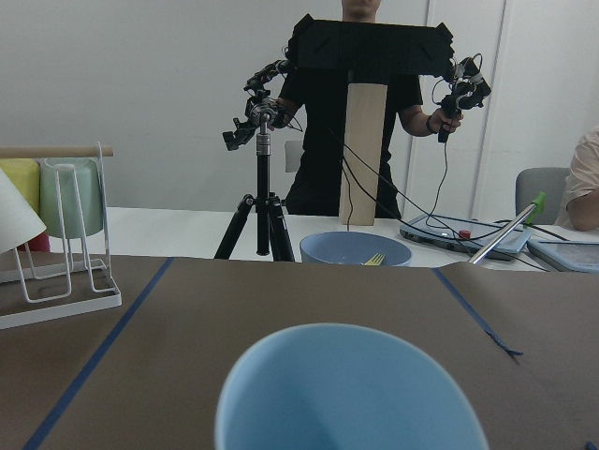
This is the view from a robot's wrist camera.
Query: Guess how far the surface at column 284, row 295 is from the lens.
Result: It's roughly 54.9 centimeters from the lens.
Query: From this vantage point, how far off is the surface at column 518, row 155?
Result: Around 255.9 centimeters.
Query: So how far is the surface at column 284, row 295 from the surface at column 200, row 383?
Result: ~19.3 centimeters
